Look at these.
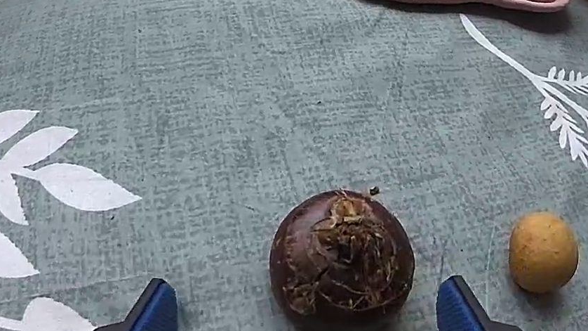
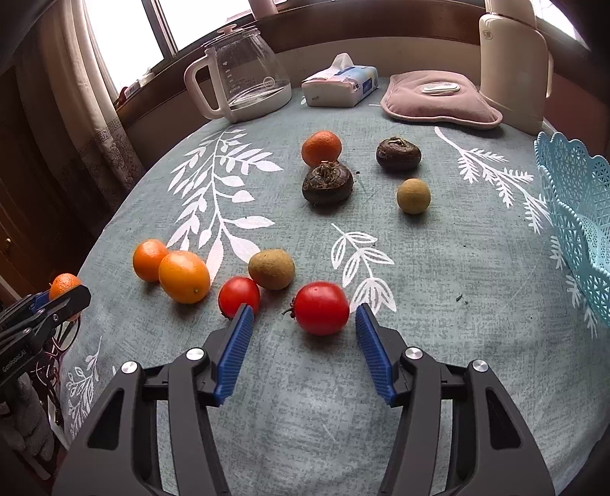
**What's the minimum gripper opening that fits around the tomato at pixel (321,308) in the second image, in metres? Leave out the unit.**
0.030

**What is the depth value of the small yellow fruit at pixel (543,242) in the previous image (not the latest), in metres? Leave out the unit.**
0.123

